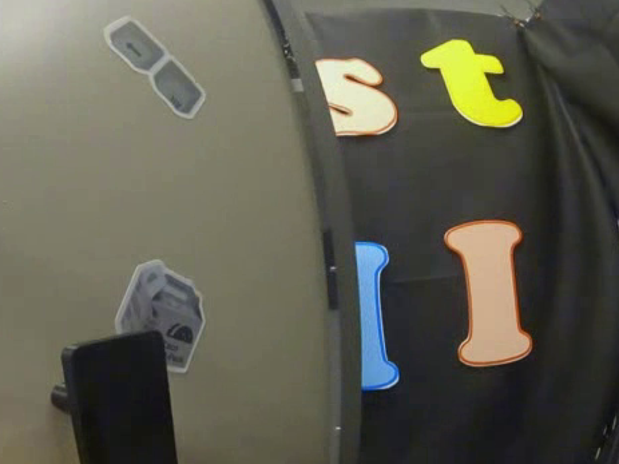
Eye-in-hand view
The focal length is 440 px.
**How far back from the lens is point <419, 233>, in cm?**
roughly 84.9 cm

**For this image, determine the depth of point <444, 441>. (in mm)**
roughly 782 mm

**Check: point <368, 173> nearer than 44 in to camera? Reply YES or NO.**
YES

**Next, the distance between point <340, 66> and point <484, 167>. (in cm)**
roughly 38.3 cm

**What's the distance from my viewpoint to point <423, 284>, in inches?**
roughly 32.8 in

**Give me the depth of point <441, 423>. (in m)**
roughly 0.788 m

